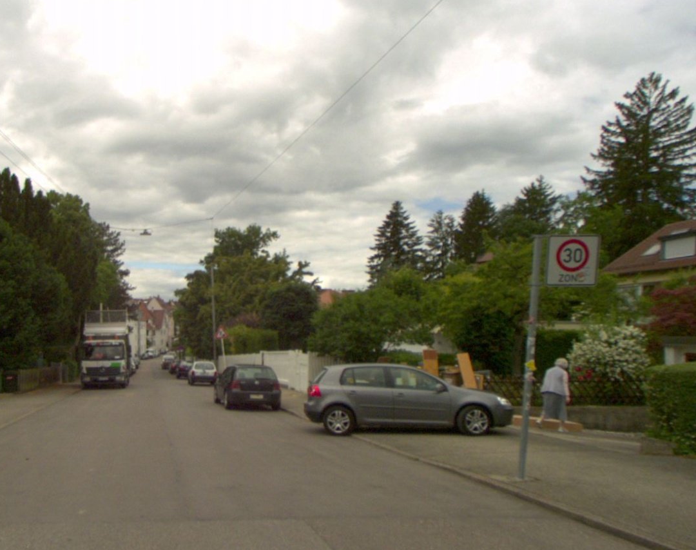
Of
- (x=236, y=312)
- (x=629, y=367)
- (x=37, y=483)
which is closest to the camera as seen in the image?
(x=37, y=483)

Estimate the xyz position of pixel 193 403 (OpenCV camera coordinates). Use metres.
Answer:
(-5.41, 4.39, 19.46)

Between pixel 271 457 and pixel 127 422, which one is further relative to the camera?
pixel 127 422

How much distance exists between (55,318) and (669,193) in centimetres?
6592

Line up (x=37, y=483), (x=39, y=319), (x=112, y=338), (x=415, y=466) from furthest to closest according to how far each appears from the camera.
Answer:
(x=112, y=338), (x=39, y=319), (x=415, y=466), (x=37, y=483)

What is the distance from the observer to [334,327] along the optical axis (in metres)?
21.0

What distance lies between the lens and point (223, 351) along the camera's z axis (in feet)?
162

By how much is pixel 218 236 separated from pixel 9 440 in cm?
5167

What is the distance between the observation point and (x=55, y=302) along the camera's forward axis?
75.5ft

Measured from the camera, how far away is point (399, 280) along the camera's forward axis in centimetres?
3792

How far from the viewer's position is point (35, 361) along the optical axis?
25786 millimetres

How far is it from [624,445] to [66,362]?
109ft

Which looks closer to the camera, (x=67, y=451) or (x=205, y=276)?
(x=67, y=451)

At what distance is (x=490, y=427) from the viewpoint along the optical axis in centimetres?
1238

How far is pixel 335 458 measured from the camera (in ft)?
31.2

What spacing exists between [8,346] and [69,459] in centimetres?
1527

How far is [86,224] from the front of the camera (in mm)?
56825

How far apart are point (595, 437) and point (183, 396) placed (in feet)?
46.3

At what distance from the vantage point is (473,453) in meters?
10.4

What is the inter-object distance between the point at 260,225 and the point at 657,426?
53865 millimetres

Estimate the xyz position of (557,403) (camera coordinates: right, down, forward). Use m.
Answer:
(4.46, 2.99, 14.96)

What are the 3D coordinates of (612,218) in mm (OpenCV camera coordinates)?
(22720, -4632, 64493)

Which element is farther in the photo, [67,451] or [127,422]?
[127,422]
